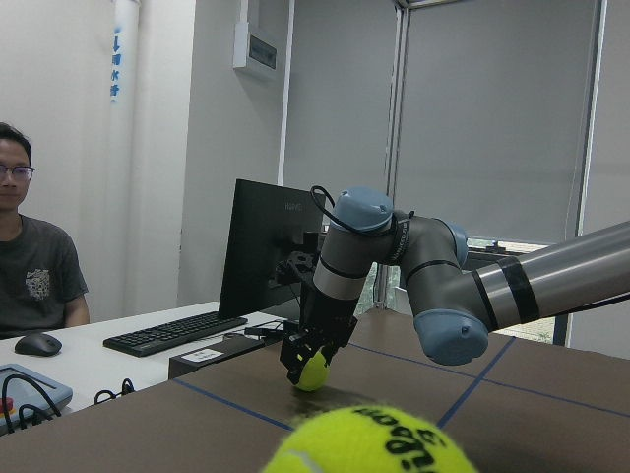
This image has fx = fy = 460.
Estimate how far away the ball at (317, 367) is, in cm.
72.6
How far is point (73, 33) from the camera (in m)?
2.31
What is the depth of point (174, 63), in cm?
233.0
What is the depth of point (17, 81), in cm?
211.9
